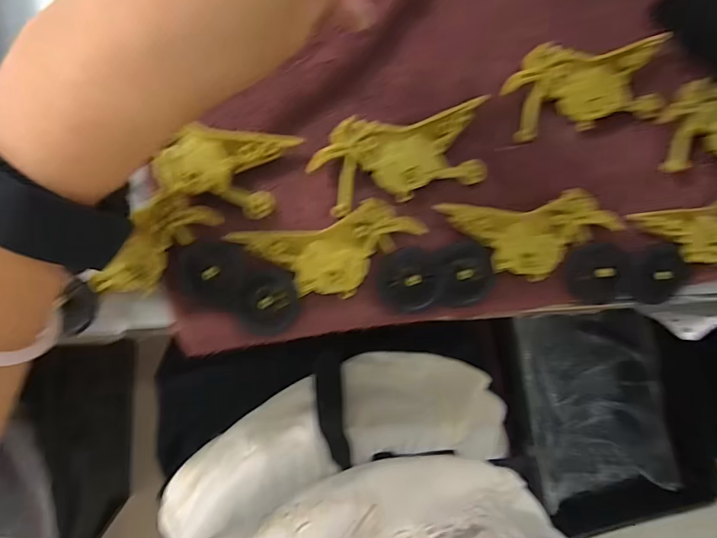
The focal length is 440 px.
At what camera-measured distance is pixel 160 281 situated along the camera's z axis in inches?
9.35

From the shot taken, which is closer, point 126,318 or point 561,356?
point 126,318

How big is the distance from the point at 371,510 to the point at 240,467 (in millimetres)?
136

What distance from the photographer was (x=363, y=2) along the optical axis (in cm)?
19.6

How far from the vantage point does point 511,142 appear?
27.9 centimetres

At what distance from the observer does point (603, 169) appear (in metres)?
0.29

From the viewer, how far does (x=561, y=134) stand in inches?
11.09

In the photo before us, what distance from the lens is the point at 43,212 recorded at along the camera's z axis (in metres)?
0.13

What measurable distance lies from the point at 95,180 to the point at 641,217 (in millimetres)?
294

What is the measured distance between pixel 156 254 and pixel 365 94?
0.15 m

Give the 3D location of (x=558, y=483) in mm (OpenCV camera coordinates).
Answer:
(394, 427, 899)

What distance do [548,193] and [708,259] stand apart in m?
0.11

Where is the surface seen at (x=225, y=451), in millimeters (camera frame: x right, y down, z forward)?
(-114, 156, 364)

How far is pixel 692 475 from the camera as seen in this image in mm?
912

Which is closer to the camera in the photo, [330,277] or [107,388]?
[330,277]

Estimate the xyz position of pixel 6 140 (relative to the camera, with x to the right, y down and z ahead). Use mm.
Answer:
(-102, -37, 119)

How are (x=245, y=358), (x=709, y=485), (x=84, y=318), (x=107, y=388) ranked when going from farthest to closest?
1. (x=709, y=485)
2. (x=107, y=388)
3. (x=245, y=358)
4. (x=84, y=318)

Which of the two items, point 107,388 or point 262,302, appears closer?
point 262,302

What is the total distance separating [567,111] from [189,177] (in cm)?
22.8

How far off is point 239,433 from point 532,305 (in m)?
0.26

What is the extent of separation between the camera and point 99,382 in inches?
30.65

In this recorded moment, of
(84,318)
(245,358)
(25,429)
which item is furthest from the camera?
(25,429)

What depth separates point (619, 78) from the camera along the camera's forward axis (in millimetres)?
277
